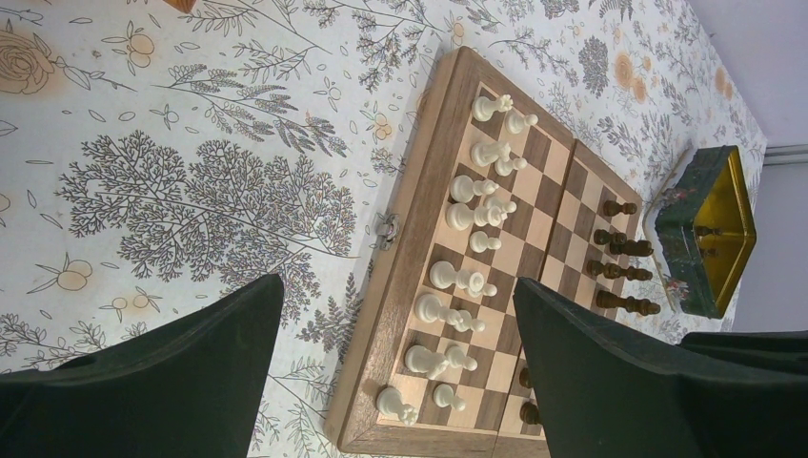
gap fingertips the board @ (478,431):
0.22 metres
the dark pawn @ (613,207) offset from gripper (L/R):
0.21 metres right
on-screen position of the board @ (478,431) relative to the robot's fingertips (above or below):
below
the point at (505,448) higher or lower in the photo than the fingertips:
lower
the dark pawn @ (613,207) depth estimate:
0.40 metres
